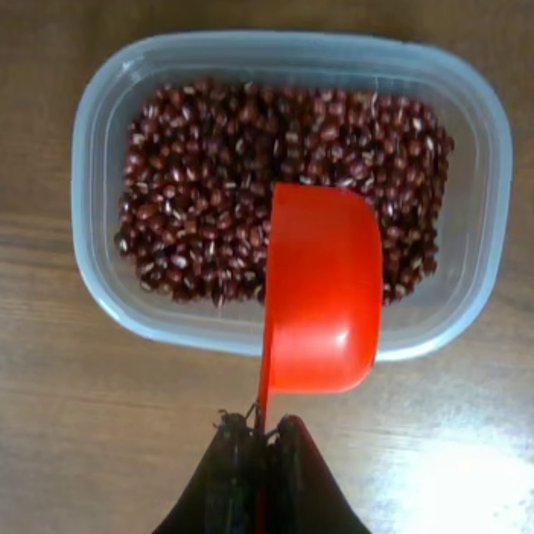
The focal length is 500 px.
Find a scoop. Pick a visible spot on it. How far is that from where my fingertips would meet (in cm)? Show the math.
Where the fingertips would meet: at (270, 441), depth ≈ 9.5 cm
Scoop: at (324, 283), depth ≈ 10.2 cm
Forward = object depth - fingertip depth = 10.2 - 9.5 = 0.7 cm
Right of the fingertips ≈ 1.1 cm
Down from the fingertips ≈ -3.0 cm
Total distance = √(forward² + right² + down²) = √(0.7² + 1.1² + (-3.0)²) = 3.3 cm
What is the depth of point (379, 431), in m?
0.27
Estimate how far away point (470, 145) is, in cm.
18.8
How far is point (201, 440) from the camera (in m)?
0.28
